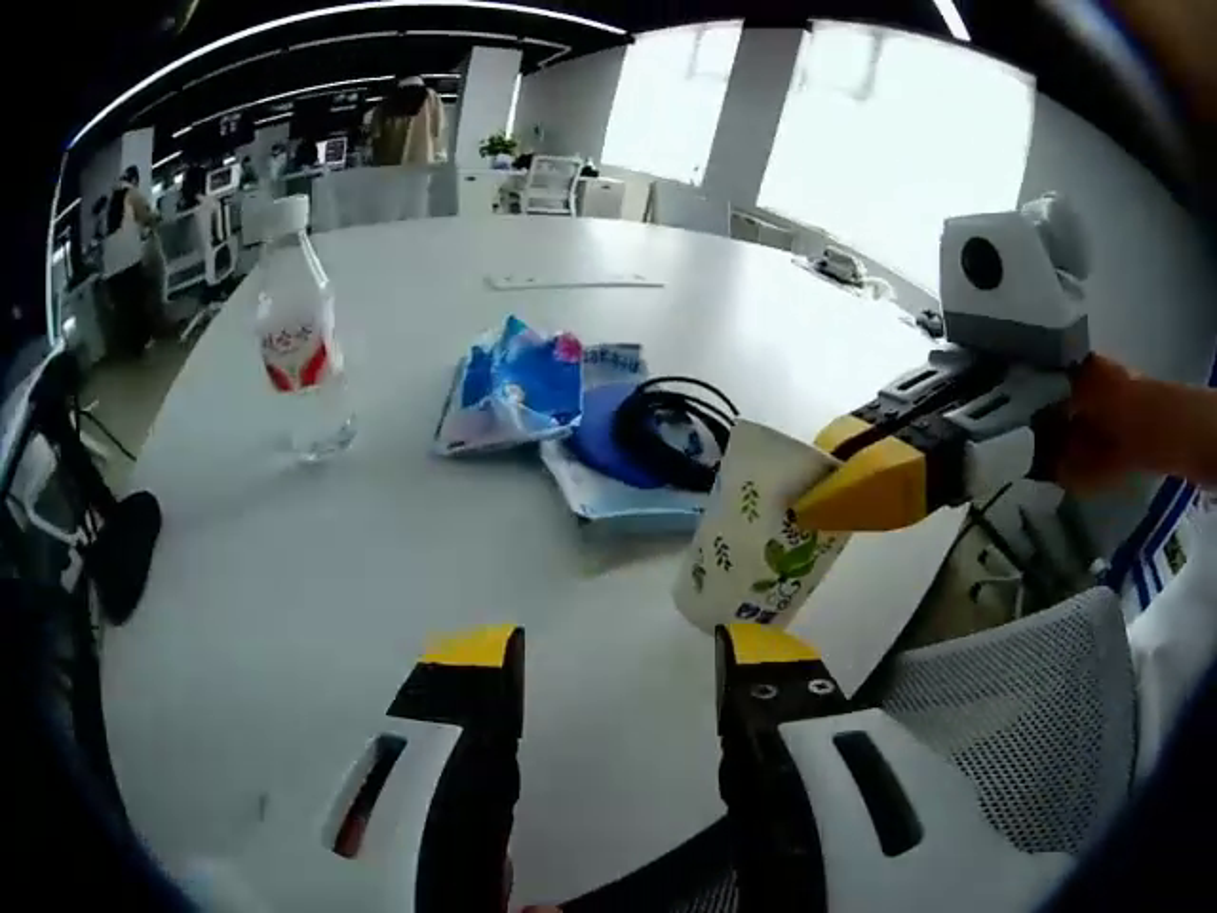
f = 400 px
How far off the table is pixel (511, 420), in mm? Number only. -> 34
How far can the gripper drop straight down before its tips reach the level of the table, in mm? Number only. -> 71
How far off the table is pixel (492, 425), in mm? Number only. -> 27
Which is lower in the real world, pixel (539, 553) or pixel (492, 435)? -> pixel (539, 553)
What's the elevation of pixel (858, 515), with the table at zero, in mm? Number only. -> 117
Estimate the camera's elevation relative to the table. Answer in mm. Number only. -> 189
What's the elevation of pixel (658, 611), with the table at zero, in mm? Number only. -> 0
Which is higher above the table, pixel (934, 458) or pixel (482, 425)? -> pixel (934, 458)
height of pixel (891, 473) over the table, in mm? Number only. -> 133
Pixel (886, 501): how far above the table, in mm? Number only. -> 125
